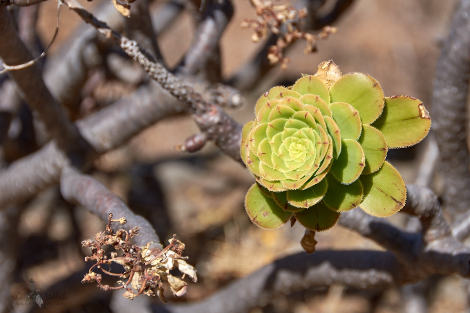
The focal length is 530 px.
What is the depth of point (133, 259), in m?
0.270
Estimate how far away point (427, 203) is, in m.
0.333
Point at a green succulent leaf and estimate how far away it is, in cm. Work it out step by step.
Location: (403, 121)
Endpoints: (383, 136), (423, 106)
Apparent span = √((423 - 383)² + (136 - 106)²) = 50 px
Physical span ≈ 2.6 cm
Distance = focal length · physical span / apparent span = 530 · 2.6 / 50 = 27.6 cm
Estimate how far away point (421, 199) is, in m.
0.326
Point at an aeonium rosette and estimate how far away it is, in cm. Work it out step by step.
Location: (328, 149)
Endpoints: (246, 195), (421, 103)
Apparent span = √((421 - 246)² + (195 - 103)²) = 198 px
Physical span ≈ 10.3 cm
Distance = focal length · physical span / apparent span = 530 · 10.3 / 198 = 27.6 cm
